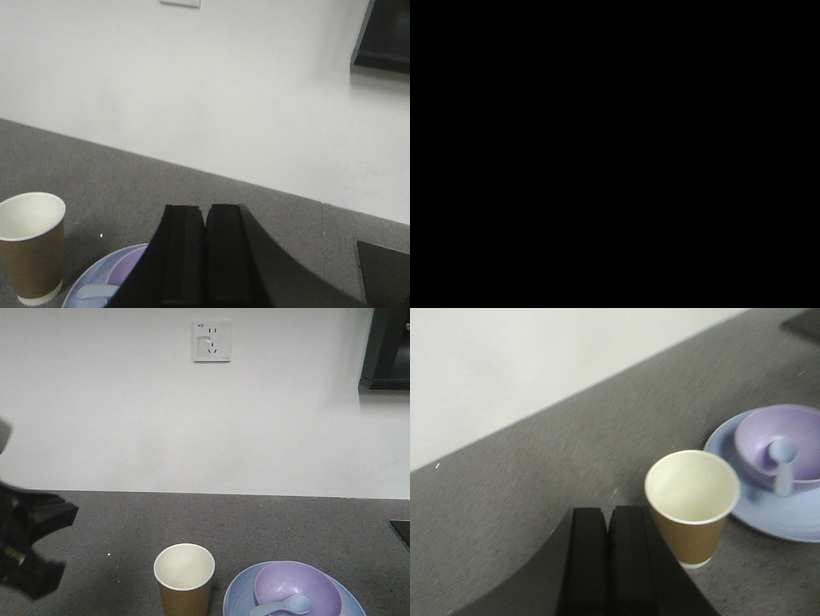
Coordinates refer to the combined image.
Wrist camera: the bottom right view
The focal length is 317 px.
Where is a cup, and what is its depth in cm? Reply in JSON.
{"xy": [692, 501], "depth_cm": 36.0}
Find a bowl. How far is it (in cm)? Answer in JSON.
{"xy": [756, 436], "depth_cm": 47.5}
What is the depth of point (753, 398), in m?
0.573
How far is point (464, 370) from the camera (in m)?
0.542
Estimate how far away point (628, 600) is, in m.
0.073
